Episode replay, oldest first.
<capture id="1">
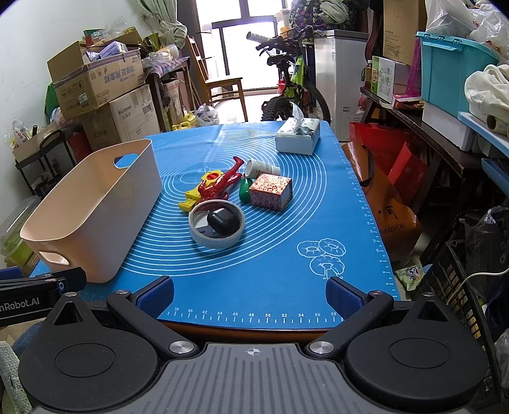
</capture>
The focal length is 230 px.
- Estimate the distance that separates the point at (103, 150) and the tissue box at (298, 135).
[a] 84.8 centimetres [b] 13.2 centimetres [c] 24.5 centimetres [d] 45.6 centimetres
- d
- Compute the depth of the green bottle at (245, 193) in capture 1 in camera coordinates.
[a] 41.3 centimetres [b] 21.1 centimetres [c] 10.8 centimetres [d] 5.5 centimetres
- a
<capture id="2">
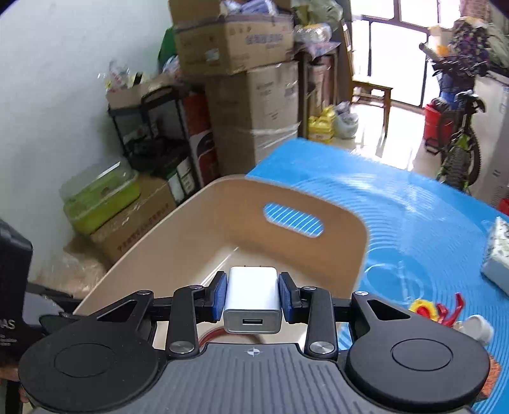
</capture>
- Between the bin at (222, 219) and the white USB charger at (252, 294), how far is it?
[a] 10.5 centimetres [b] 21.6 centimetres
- b
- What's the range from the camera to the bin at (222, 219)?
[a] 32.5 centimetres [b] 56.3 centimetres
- a
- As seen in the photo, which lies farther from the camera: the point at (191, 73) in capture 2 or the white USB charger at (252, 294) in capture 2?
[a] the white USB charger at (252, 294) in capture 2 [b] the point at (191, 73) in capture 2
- b
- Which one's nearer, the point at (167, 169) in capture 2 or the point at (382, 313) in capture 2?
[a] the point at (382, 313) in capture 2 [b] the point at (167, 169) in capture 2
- a
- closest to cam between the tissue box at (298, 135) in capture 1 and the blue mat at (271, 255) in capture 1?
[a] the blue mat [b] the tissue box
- a
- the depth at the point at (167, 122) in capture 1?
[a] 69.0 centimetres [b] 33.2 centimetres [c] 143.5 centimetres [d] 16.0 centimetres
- c
